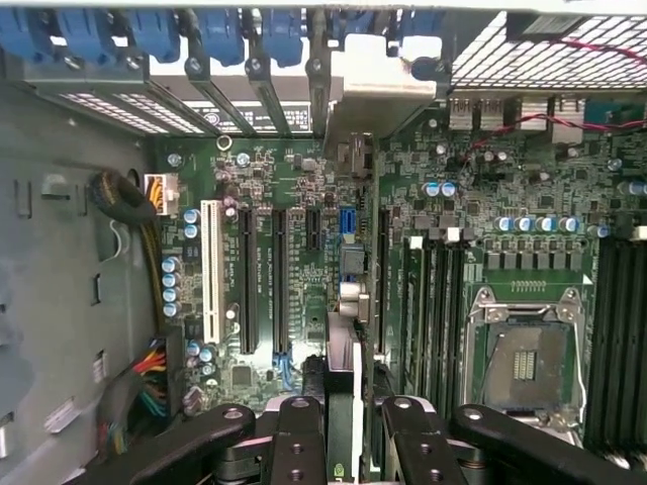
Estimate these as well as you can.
For this image, determine the depth of point (84, 99). Measure in inches. Roughly is fine. Return JSON.
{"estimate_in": 6}
What depth would a depth sensor at the camera report for the gpu at (345, 376) (inches)? Roughly is fine. Return JSON.
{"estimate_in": 5}
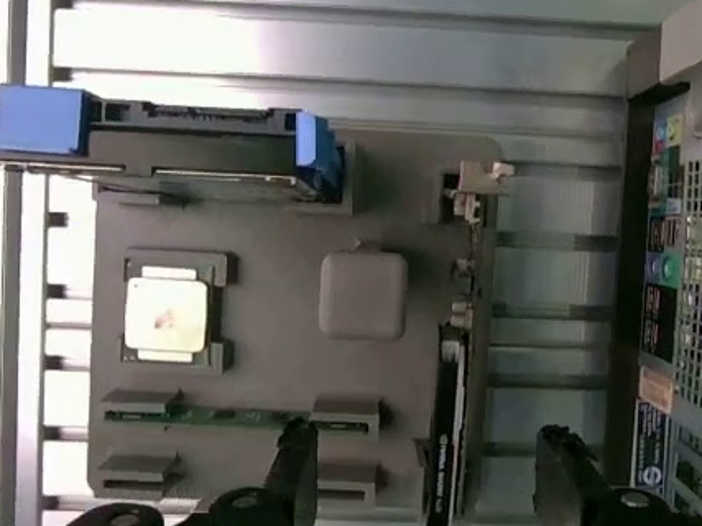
For this image, determine the depth of point (178, 209). Measure in inches. Roughly is fine. Return JSON.
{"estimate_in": 14}
What depth would a depth sensor at the camera report for point (388, 364) (inches)? Roughly is fine. Return JSON.
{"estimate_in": 14}
